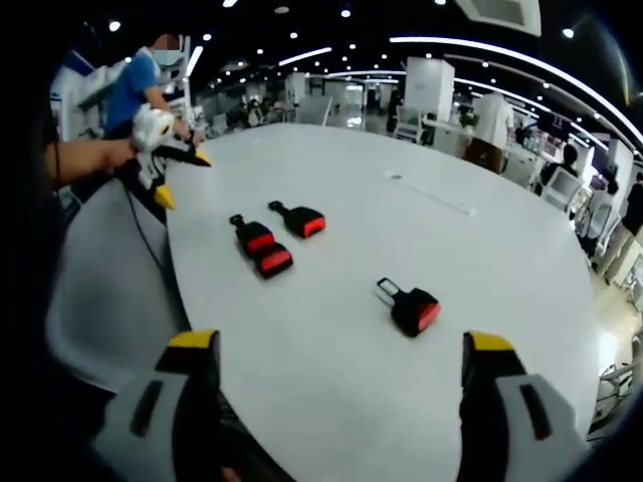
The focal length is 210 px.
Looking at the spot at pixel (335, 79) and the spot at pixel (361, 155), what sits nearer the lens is the spot at pixel (361, 155).
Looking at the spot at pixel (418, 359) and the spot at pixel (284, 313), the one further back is the spot at pixel (284, 313).
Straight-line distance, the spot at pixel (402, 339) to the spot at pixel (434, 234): 242 mm.
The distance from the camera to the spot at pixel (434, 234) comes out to 384 mm.
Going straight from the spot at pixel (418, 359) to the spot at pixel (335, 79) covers 5788 mm.
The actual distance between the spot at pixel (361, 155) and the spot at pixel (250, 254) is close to 660 mm.
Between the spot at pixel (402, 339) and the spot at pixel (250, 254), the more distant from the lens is the spot at pixel (250, 254).
